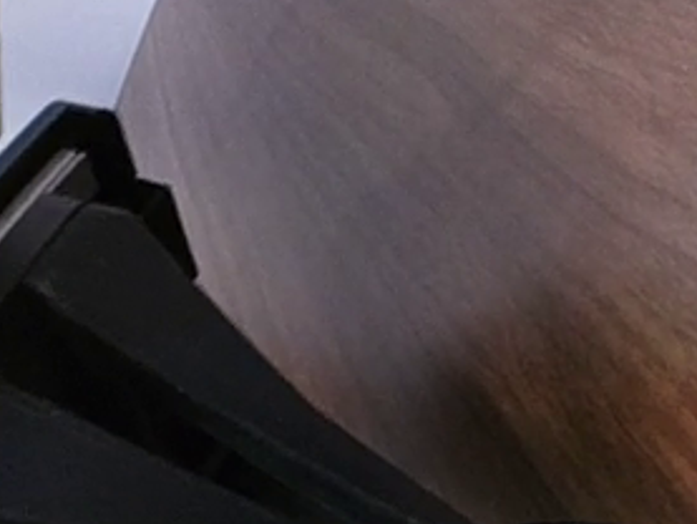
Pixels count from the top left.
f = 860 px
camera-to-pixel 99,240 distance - 12.7 cm
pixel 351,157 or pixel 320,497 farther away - Pixel 351,157
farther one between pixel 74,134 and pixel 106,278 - Pixel 74,134
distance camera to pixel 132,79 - 50.7 cm
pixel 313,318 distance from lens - 22.4 cm
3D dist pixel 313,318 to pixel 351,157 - 4.3 cm
